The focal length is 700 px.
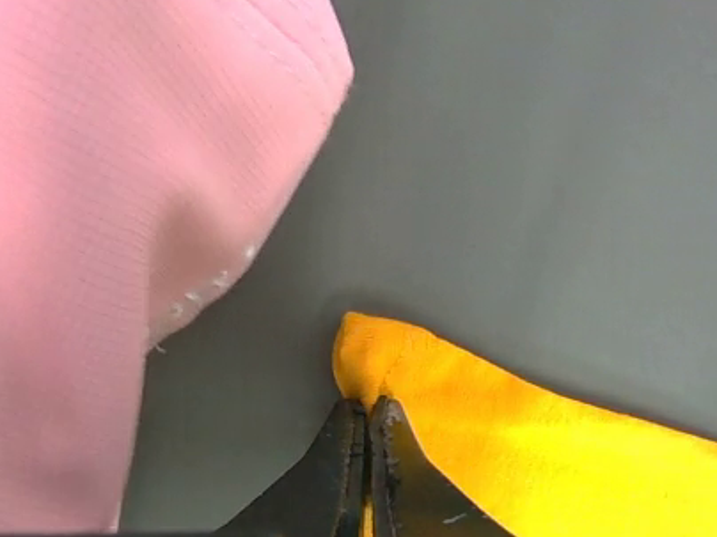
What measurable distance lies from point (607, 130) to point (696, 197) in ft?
0.086

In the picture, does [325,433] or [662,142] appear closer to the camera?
[325,433]

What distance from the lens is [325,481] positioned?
95 millimetres

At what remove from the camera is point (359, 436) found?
12.0 cm

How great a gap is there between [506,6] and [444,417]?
86 millimetres

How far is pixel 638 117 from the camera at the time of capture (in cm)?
15.1

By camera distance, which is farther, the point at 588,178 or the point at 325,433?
the point at 588,178

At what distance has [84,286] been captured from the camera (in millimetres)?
116

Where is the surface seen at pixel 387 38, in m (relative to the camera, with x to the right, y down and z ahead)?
(0.006, -0.045, 0.141)

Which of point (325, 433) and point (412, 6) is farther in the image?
point (412, 6)

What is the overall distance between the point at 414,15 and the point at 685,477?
12.1 centimetres

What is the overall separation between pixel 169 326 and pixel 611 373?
9.7 centimetres

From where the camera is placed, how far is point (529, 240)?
15.0cm

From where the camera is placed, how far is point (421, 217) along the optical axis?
0.477 ft

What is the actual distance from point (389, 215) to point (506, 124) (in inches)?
1.21

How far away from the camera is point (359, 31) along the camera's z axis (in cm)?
14.0

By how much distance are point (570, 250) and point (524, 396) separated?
0.033 m

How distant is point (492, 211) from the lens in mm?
148

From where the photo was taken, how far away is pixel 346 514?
0.085 metres

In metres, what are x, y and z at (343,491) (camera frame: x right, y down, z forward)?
(-0.002, 0.030, 0.092)

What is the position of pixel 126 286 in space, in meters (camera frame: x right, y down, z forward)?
(-0.039, 0.003, 0.118)
